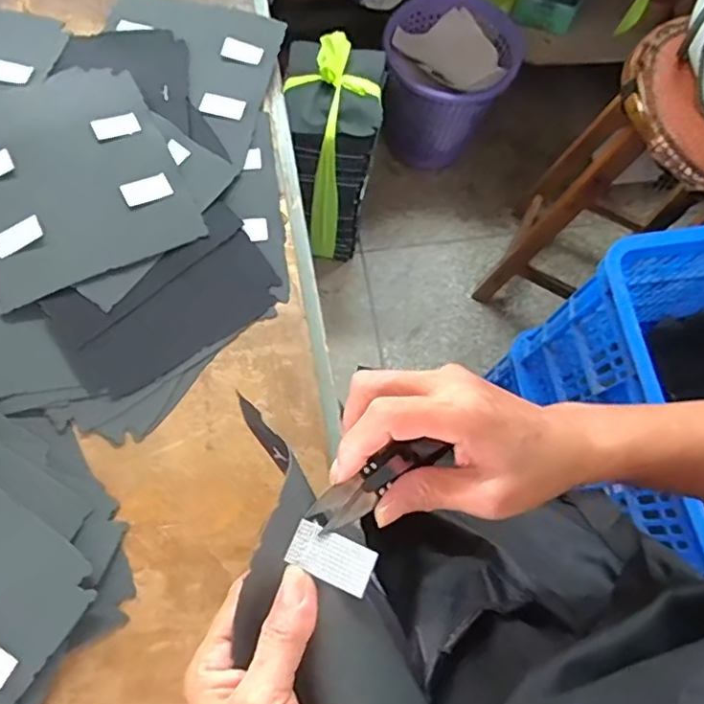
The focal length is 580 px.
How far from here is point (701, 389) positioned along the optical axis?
92.5cm

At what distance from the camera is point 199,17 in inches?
21.80

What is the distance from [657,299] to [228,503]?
0.747 metres

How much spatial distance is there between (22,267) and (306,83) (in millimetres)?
723

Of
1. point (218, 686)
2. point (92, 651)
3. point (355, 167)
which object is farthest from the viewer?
point (355, 167)

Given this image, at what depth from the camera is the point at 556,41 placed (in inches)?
56.80

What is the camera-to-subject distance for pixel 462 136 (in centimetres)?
138.0

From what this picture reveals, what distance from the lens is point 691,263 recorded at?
2.578 feet

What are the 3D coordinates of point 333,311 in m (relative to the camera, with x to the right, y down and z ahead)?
(-0.046, -0.092, 1.328)

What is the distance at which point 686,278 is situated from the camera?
0.818 meters

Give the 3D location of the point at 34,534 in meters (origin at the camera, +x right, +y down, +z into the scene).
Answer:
(-0.210, 0.121, 0.366)

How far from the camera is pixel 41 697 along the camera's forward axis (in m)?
0.350

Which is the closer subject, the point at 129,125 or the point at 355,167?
the point at 129,125

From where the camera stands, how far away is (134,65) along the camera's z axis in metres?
0.516

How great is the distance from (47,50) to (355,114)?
55.9 centimetres

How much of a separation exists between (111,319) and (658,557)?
42.9 centimetres

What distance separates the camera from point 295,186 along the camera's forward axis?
1.673ft

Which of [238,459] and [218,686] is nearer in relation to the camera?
[218,686]

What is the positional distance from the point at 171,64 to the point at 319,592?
0.486 m

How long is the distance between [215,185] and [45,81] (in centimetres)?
19.0

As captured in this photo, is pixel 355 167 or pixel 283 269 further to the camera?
pixel 355 167

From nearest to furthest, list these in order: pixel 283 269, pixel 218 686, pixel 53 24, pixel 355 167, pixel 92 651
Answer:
pixel 218 686 → pixel 92 651 → pixel 283 269 → pixel 53 24 → pixel 355 167

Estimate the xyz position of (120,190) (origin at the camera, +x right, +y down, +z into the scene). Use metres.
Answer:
(-0.186, -0.129, 0.449)
